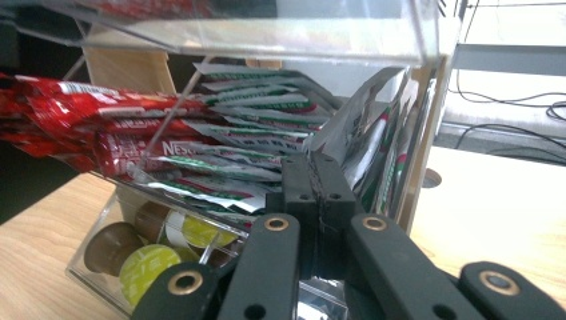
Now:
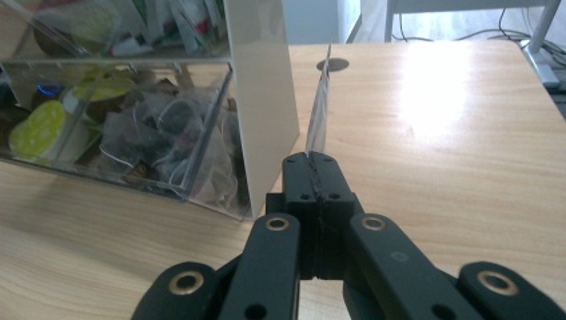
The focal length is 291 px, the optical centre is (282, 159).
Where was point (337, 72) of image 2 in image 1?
[431, 188]
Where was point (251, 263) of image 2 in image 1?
on the gripper
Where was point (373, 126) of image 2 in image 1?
hidden
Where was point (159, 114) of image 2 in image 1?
hidden
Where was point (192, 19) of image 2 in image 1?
hidden
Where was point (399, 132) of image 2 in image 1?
hidden
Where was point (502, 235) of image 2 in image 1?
out of view
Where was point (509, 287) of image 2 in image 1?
on the gripper
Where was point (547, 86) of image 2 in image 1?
out of view
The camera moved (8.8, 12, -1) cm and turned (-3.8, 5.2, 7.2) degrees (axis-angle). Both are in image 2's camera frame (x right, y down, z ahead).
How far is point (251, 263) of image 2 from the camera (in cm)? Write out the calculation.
Same point in image 1: it moves with the camera, so can't triangulate
Estimated depth ≈ 5.8 cm
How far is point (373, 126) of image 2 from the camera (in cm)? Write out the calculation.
Same point in image 1: hidden, so can't triangulate
Estimated depth ≈ 32.0 cm
